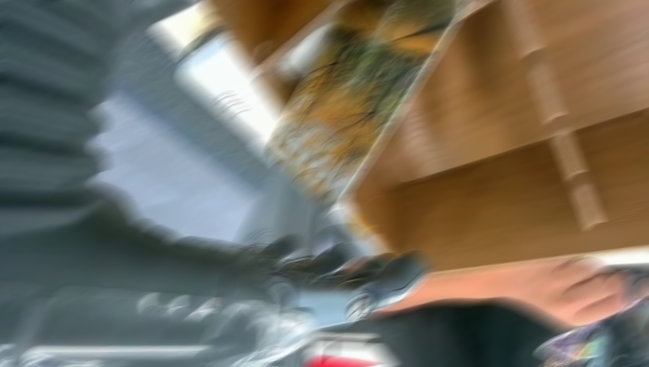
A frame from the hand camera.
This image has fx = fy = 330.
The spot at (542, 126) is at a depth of 18.6 cm.
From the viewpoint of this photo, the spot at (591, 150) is 17.2 cm away.
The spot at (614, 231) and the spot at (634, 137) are 5.2 cm apart.
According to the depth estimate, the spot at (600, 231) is 15.2 cm from the camera.
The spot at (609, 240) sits 14.8 cm from the camera.
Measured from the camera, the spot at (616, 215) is 15.1 cm away.
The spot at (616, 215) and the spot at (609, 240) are 1.3 cm apart.
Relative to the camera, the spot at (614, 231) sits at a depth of 14.9 cm.
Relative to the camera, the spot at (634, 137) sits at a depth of 16.3 cm.
